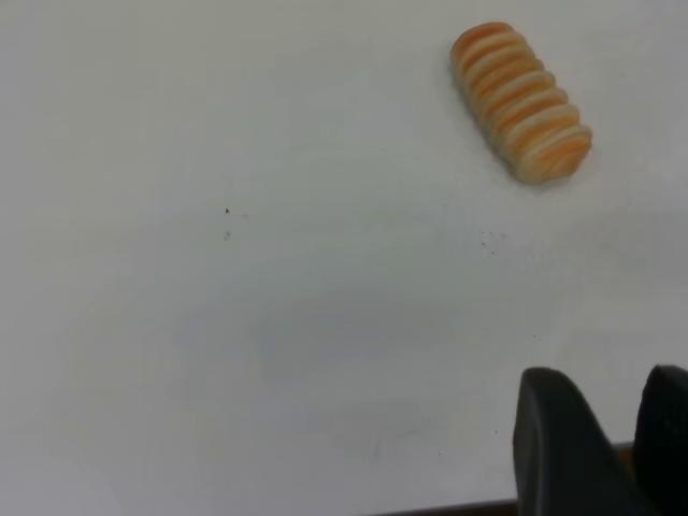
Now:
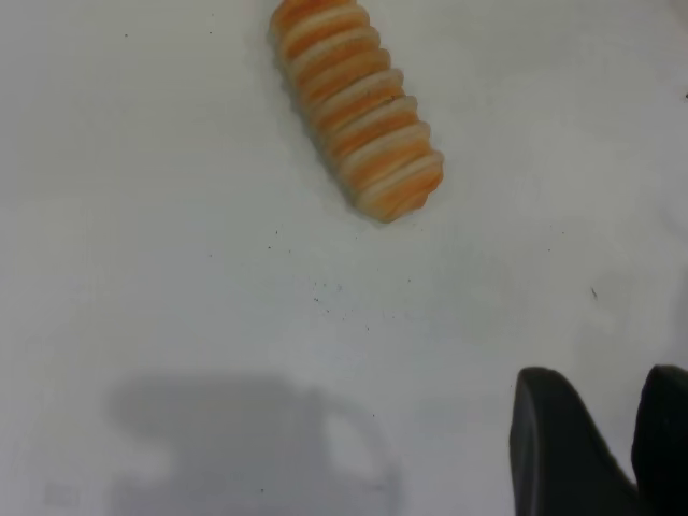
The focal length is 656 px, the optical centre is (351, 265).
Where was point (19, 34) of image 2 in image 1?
[275, 72]
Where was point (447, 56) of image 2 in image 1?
[593, 75]
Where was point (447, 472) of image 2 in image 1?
[606, 389]
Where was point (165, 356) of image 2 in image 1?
[361, 278]
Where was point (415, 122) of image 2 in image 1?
[565, 103]
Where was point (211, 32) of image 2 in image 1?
[405, 67]
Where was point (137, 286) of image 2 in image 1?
[343, 229]
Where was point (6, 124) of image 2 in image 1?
[263, 125]
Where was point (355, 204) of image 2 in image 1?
[516, 174]
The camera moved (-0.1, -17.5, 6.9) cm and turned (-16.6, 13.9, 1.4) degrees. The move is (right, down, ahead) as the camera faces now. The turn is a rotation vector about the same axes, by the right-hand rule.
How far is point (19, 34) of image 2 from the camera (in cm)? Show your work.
Match in image 1: (275, 72)
Lens distortion: small
Without the rotation = (275, 72) rotated by (16.6, -13.9, -1.4) degrees = (71, -180)
Shift in y = -180 - 34 = -214 px
Pixels from centre = -180 - 265 = -445 px
Depth = (focal length × move down - pixels from centre × move ahead) / shift = (656 × (-17.5) - (-445) × 6.9) / (-214) = (-11480 - (-3070.5)) / (-214) = -8409.5 / (-214) = 39.3 cm
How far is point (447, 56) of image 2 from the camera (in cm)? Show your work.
Match in image 1: (593, 75)
Lens distortion: small
Without the rotation = (593, 75) rotated by (16.6, -13.9, -1.4) degrees = (436, -142)
Shift in y = -142 - 56 = -198 px
Pixels from centre = -142 - 265 = -407 px
Depth = (focal length × move down - pixels from centre × move ahead) / shift = (656 × (-17.5) - (-407) × 6.9) / (-198) = (-11480 - (-2808.3)) / (-198) = -8671.7 / (-198) = 43.8 cm
